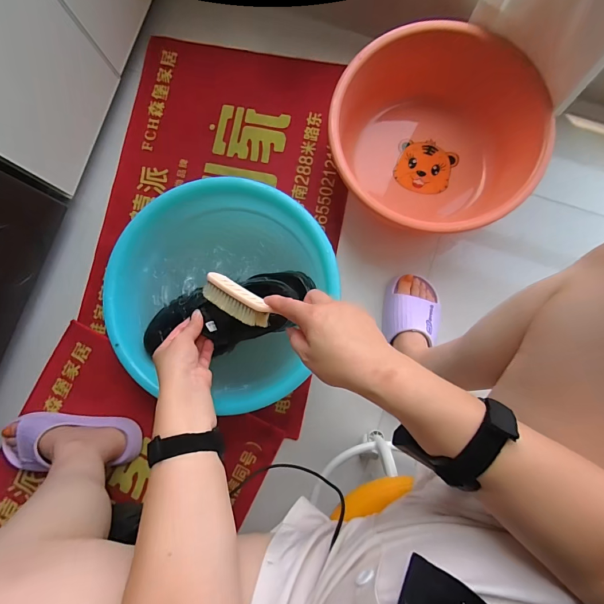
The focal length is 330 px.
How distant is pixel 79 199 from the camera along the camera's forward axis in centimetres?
68.9

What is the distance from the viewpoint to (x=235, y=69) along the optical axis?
2.381ft

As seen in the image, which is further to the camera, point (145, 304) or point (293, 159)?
point (293, 159)

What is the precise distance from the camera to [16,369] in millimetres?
693

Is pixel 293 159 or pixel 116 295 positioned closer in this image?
pixel 116 295

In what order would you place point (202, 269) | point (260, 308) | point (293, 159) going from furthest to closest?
point (293, 159)
point (202, 269)
point (260, 308)

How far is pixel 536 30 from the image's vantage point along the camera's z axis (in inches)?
19.58

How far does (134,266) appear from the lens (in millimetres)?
560

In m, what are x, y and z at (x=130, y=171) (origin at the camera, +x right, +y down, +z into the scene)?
(-0.364, -0.277, 0.708)

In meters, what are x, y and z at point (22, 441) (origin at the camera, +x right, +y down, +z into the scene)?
(-0.516, 0.257, 0.613)

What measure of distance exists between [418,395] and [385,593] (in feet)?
0.53

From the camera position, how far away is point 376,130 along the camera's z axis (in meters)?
0.67

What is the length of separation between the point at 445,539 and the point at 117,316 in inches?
20.61

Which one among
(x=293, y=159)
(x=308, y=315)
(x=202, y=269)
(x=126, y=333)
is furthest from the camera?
(x=293, y=159)

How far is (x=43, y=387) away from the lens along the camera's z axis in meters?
0.67

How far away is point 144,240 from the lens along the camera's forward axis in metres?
0.56

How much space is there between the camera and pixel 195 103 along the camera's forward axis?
28.41 inches

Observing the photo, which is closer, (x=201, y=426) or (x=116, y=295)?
(x=201, y=426)

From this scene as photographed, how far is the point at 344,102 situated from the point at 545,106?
33.1cm

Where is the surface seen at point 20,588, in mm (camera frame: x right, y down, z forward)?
(-225, 230, 266)

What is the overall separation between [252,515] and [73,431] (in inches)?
14.35

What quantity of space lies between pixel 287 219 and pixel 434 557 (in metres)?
0.48

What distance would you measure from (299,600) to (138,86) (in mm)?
930
